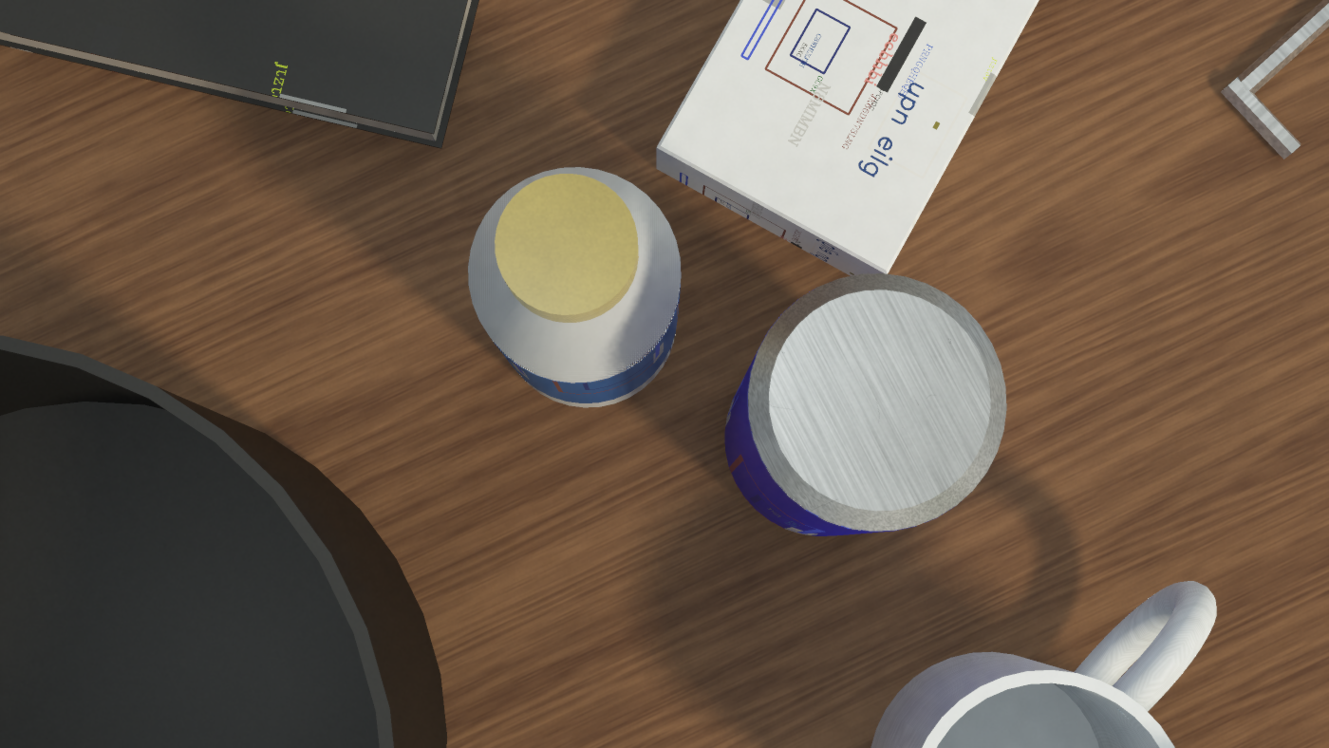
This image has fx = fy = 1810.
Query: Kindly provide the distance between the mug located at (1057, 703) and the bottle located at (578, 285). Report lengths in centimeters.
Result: 19.8 cm
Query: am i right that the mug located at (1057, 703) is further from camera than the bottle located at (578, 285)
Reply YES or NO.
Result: YES
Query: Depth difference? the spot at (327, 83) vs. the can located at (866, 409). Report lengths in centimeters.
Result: 12.4 cm
